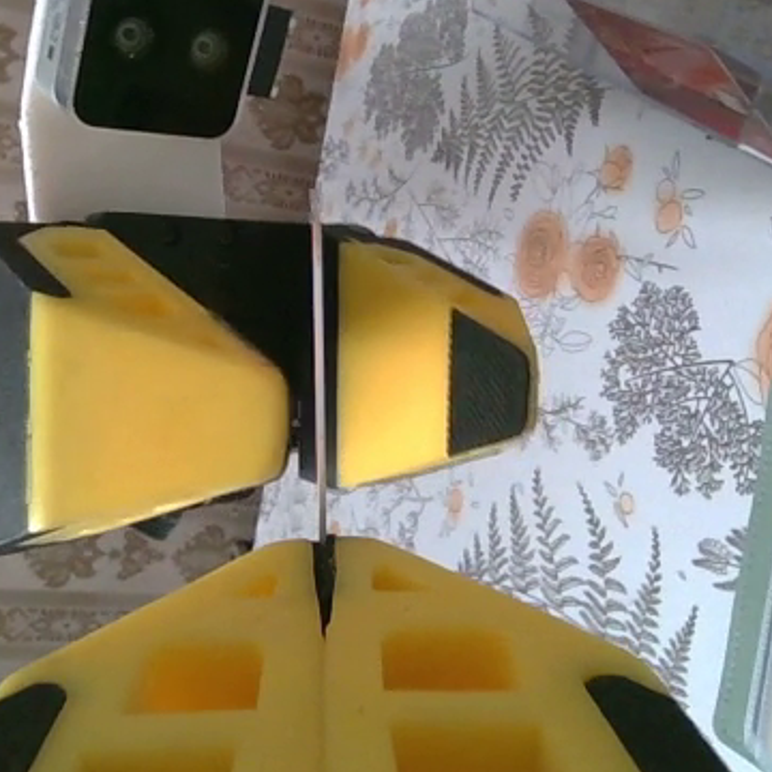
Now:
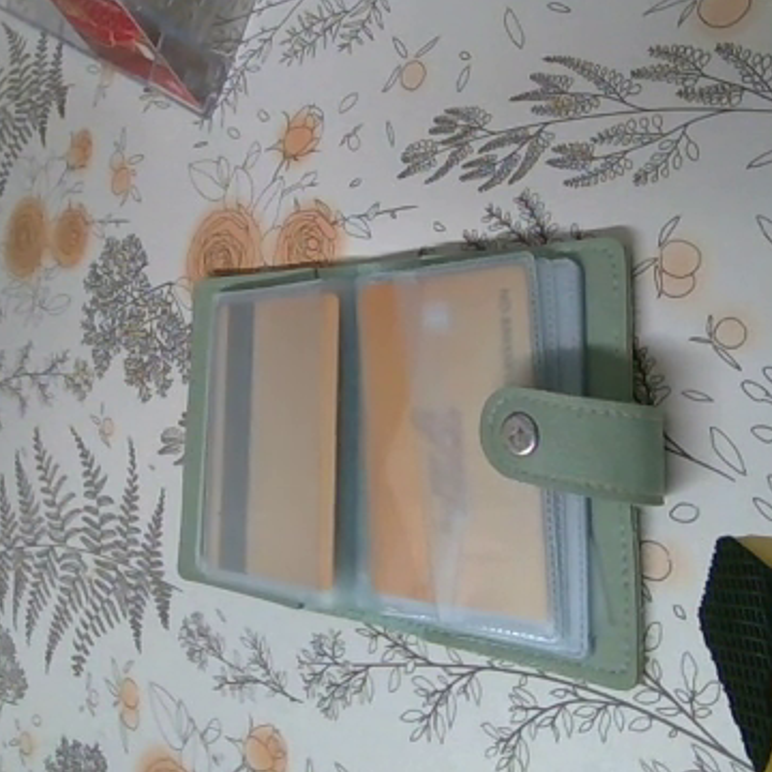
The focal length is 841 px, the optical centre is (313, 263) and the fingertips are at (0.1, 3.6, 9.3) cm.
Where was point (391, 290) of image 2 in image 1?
out of view
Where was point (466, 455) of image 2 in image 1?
out of view
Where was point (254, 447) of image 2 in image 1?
out of view
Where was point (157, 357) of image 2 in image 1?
[702, 446]
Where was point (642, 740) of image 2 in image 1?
out of view
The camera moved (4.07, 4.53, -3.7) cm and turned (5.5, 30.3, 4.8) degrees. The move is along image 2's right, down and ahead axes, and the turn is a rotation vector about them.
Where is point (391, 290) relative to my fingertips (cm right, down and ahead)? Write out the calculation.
In image 1: out of view, so can't triangulate
Depth ≈ 23.6 cm
Right of the camera = (x - centre x) × depth / focal length = (391 - 313) × 23.6 / 841 = 2.2 cm
Down from the camera = (y - centre y) × depth / focal length = (290 - 263) × 23.6 / 841 = 0.8 cm
From the fingertips = (right, down, depth) - fingertips = (2.2, 0.8, 23.6) - (0.1, 3.6, 9.3) = (2.1, -2.8, 14.3) cm
Is that point where the fingertips would close? no
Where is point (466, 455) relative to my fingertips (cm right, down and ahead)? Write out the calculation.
In image 1: out of view, so can't triangulate
Depth ≈ 21.4 cm
Right of the camera = (x - centre x) × depth / focal length = (466 - 313) × 21.4 / 841 = 3.9 cm
Down from the camera = (y - centre y) × depth / focal length = (455 - 263) × 21.4 / 841 = 4.9 cm
From the fingertips = (right, down, depth) - fingertips = (3.9, 4.9, 21.4) - (0.1, 3.6, 9.3) = (3.8, 1.3, 12.1) cm
Is that point where the fingertips would close? no
